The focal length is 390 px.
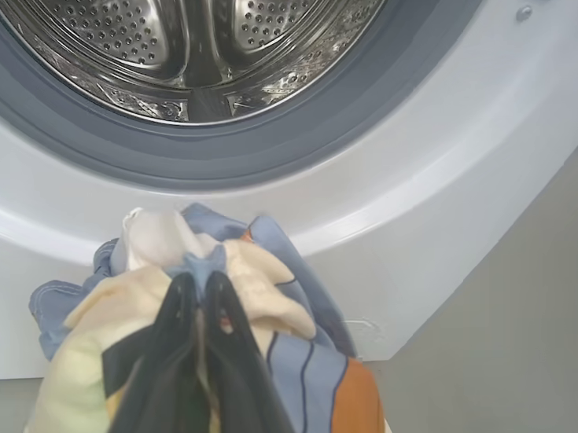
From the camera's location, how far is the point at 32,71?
0.703ft

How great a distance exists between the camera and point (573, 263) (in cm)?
80.5

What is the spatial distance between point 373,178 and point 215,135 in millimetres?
125

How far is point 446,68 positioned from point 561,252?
70.5 cm

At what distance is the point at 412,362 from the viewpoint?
1.832 feet

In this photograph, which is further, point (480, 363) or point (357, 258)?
point (480, 363)

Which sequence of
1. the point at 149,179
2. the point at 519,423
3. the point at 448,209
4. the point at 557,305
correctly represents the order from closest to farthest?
the point at 149,179 < the point at 448,209 < the point at 519,423 < the point at 557,305

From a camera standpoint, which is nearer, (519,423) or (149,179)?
(149,179)

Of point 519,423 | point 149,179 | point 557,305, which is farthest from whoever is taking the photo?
point 557,305

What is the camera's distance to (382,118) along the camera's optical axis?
28.2 cm

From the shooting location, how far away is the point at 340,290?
1.299 ft

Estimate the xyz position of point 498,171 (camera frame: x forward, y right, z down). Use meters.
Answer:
(0.324, 0.155, -0.034)

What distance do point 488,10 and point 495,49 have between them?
0.028 m

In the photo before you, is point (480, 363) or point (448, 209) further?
point (480, 363)

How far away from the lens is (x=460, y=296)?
0.668 meters

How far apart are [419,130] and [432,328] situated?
40.2cm

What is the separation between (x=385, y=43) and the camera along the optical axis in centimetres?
26.3

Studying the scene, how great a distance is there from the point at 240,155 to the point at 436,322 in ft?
1.539

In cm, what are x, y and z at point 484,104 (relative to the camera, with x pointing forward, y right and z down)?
(28.9, 12.9, -7.6)

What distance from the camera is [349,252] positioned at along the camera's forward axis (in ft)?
1.157

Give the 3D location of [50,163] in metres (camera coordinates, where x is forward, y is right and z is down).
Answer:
(0.228, -0.153, -0.034)

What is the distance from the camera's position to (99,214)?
0.267 metres

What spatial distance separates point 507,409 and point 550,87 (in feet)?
1.429
